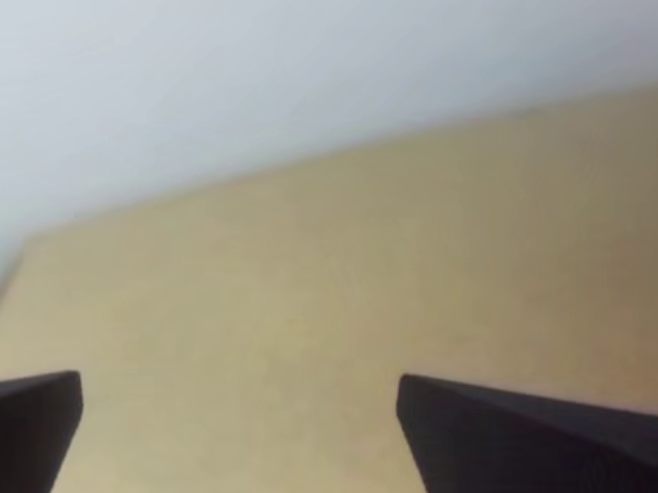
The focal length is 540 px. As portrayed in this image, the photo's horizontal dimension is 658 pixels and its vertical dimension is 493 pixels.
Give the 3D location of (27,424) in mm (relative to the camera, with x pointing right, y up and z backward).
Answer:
(-49, -30, -76)

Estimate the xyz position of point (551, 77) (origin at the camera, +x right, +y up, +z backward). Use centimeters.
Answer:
(36.5, 26.5, -78.8)

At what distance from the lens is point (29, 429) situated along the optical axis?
3.02 inches

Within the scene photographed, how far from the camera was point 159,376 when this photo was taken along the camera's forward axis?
32.9cm

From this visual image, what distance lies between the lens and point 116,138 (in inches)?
28.41

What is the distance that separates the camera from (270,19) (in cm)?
68.0

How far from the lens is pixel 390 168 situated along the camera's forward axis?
531 millimetres

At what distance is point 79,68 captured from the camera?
662mm

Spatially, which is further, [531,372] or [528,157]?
[528,157]

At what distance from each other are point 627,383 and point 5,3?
0.800 meters

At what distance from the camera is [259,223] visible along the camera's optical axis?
48.0 cm

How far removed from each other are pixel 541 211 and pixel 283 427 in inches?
10.73

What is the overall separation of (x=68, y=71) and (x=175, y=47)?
6.12 inches

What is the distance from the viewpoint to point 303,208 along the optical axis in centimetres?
49.1

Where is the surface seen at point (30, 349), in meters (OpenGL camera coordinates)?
(-0.231, -0.082, -0.372)

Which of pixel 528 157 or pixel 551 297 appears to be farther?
pixel 528 157

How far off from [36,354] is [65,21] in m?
0.489

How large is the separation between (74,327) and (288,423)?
210mm

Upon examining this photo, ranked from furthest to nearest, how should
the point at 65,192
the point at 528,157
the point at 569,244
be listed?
the point at 65,192, the point at 528,157, the point at 569,244

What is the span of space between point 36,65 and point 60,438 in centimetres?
72.0

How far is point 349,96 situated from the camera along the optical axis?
75.1cm

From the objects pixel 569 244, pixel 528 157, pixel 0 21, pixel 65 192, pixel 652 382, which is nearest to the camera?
pixel 652 382
